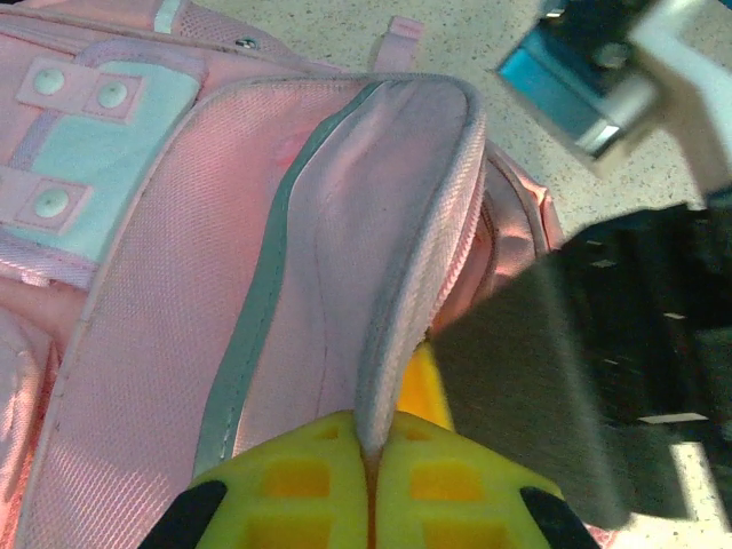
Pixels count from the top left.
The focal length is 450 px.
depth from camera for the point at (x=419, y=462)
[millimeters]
About 70 mm from the camera.
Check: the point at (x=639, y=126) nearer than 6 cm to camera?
no
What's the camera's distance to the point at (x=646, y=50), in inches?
That's 4.1 in.
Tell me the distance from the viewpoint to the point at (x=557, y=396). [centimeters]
It's roughly 9.6 cm from the lens.
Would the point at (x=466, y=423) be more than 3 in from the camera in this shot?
yes
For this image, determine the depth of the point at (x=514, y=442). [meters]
Estimated at 0.103 m.
